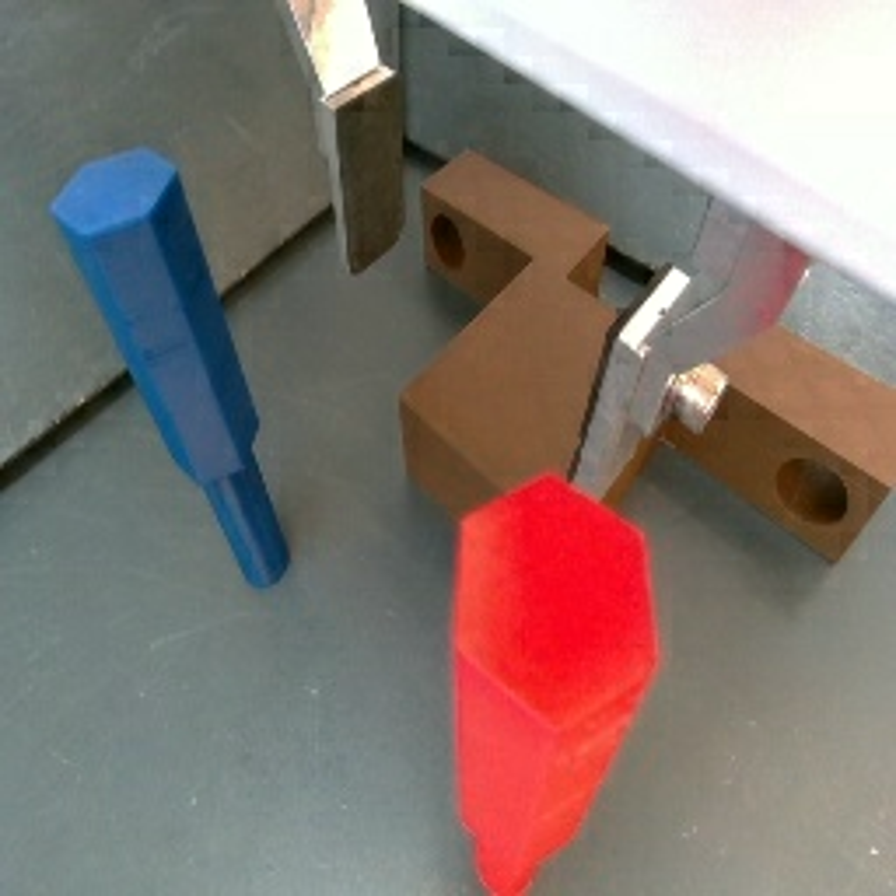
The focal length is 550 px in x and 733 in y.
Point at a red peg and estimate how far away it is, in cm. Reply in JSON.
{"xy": [554, 628], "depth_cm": 5.5}
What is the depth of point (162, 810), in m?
0.14
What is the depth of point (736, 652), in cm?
15.7
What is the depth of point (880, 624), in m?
0.16
